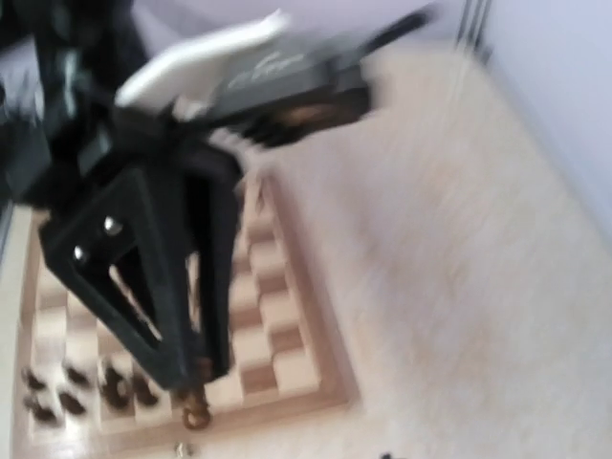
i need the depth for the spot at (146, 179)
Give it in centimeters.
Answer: The depth is 16.3 cm.
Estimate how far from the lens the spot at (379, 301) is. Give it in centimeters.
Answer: I'd estimate 48.0 cm.
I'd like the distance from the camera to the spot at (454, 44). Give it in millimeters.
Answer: It's 846 mm away.
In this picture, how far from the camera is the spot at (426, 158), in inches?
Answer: That's 24.2 in.
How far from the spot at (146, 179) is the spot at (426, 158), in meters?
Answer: I get 0.506 m.
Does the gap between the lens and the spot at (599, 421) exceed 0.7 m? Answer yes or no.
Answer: No.
